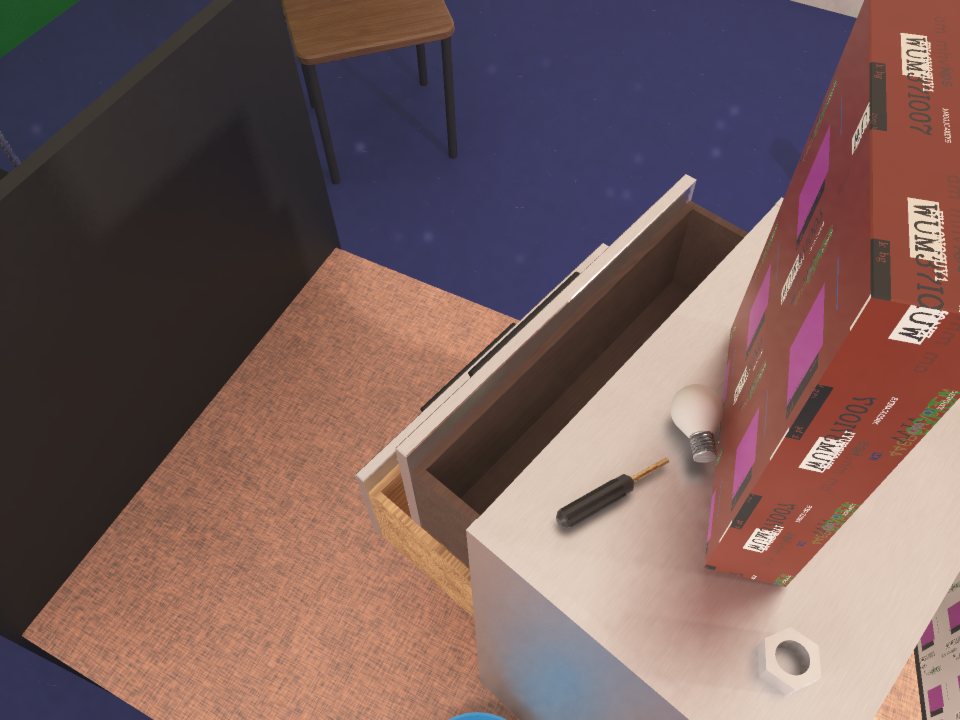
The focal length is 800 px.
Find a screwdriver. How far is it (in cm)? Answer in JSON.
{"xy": [601, 497], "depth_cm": 54.9}
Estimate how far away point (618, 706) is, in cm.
57.7
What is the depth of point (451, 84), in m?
2.329
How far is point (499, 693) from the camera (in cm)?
90.0
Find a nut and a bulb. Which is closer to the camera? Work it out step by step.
Nut: pixel (800, 649), depth: about 49.5 cm
Bulb: pixel (698, 418), depth: about 56.3 cm
Comparison: 49.5 < 56.3
Answer: nut
